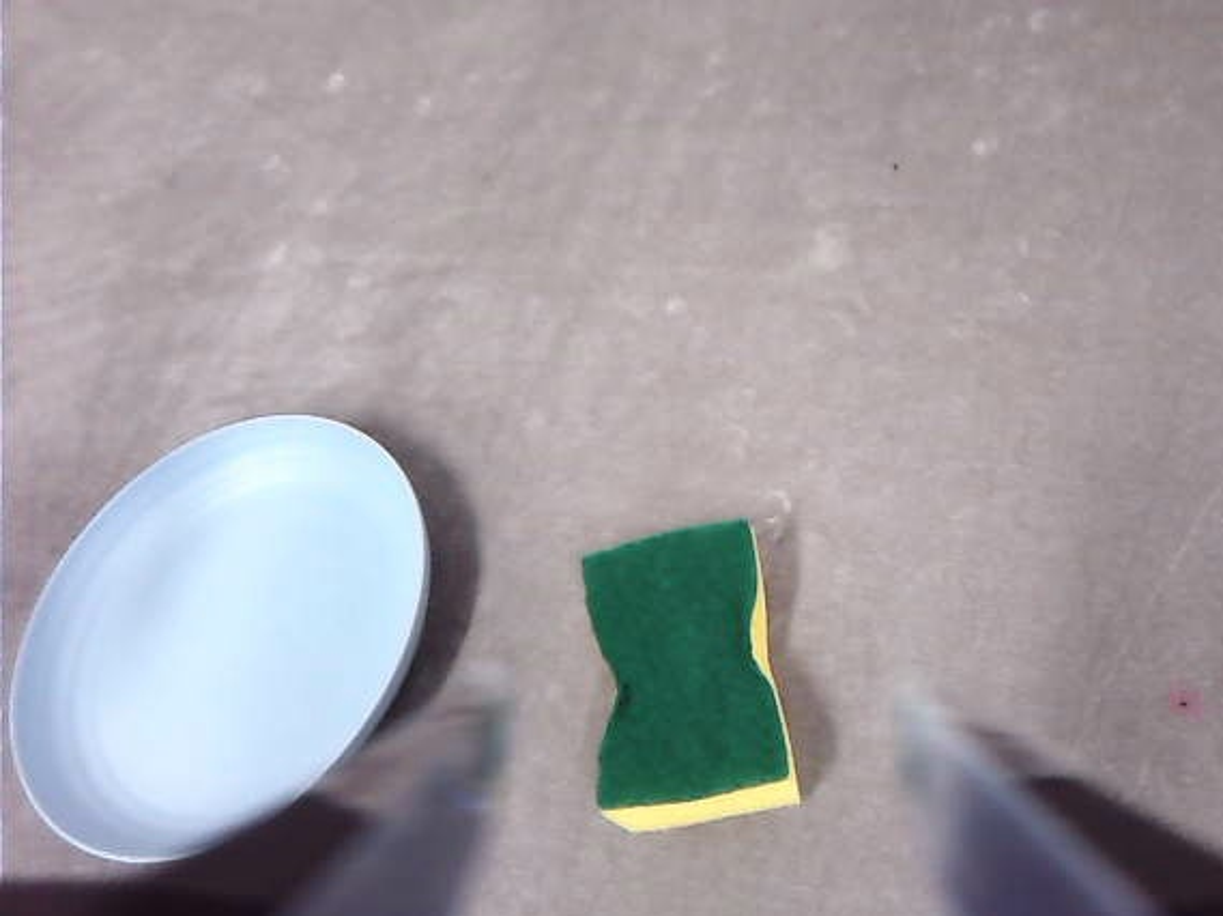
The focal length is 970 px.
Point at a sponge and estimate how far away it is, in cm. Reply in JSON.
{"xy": [688, 669], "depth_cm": 34.4}
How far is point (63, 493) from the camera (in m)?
0.519
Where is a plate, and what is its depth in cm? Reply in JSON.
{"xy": [213, 633], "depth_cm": 44.2}
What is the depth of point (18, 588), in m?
0.496
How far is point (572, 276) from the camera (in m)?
0.491
